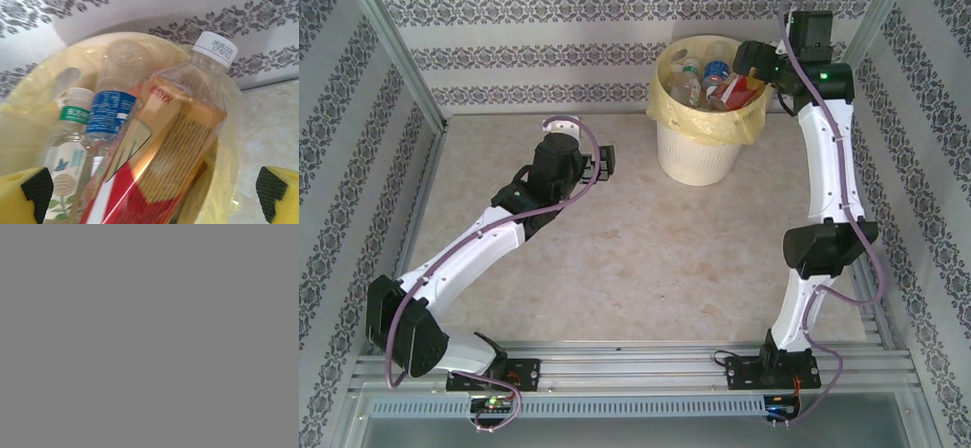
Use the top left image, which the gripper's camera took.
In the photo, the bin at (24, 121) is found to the left of the gripper.
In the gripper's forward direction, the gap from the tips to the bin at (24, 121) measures 16.7 cm.
